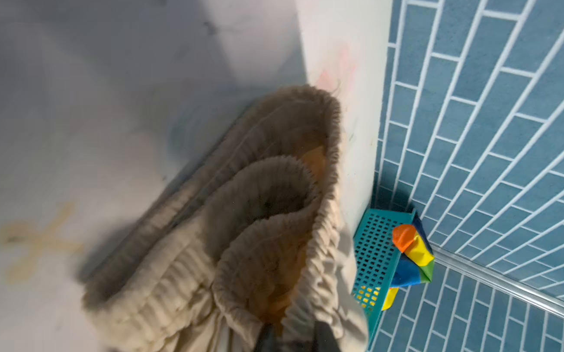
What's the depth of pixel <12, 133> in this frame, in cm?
approx. 7.2 centimetres
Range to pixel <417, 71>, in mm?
approx. 411 millimetres
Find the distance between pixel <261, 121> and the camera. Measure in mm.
approx. 145 millimetres
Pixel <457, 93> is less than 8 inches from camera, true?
no
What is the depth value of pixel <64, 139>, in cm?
approx. 8.2 centimetres
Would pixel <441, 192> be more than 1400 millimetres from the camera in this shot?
no
